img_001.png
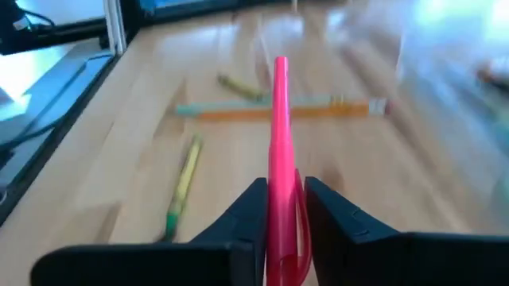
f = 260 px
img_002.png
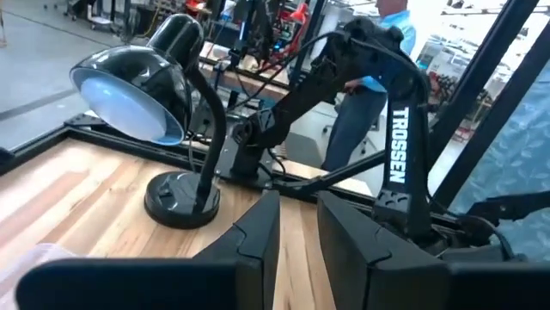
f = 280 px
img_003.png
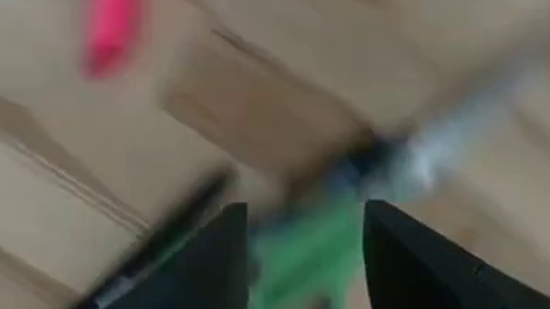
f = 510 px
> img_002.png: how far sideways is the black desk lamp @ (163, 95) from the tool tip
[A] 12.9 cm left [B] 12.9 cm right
A
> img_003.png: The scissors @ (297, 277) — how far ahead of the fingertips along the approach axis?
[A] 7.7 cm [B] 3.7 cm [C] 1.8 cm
A
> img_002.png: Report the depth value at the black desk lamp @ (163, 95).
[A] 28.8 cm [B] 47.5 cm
A
